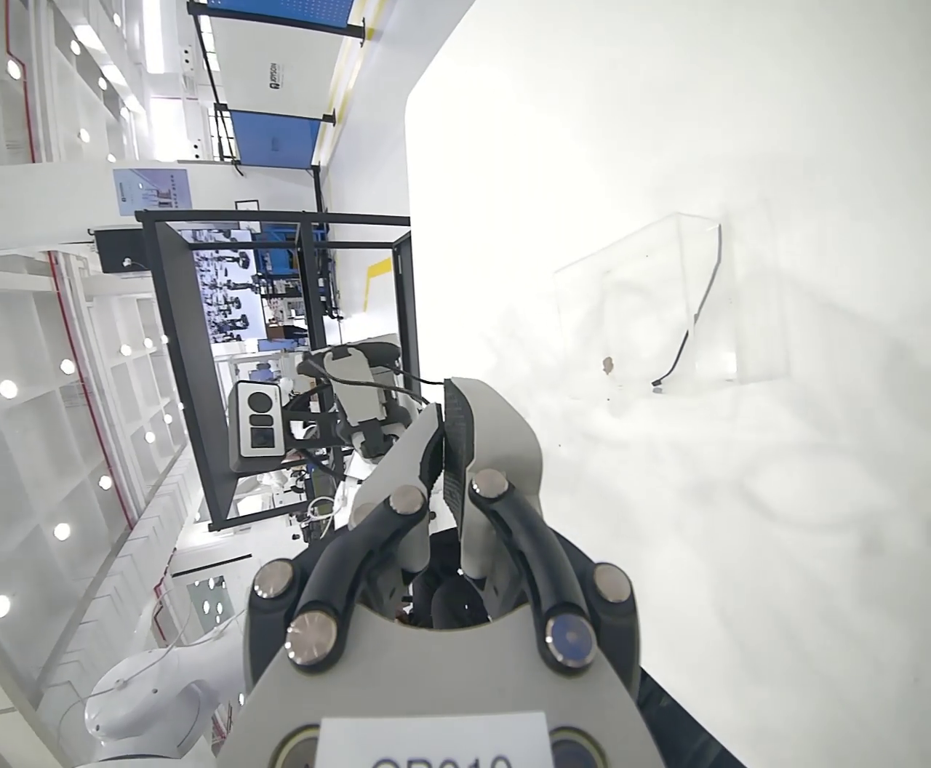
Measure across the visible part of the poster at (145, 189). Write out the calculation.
Physical size: about 64.8 cm
Edges: (117, 193), (188, 184)
Size in pixels = sqrt((188 - 117)^2 + (193 - 184)^2) = 72 px
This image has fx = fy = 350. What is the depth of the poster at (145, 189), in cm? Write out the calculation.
Depth = focal length * physical size / size in pixels = 350 * 64.8 / 72 = 315.0 cm
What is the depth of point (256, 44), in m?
2.358
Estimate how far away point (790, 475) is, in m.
0.170
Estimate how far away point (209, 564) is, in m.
3.870
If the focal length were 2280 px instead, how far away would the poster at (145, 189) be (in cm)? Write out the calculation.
Depth = focal length * physical size / size in pixels = 2280 * 64.8 / 72 = 2052.0 cm
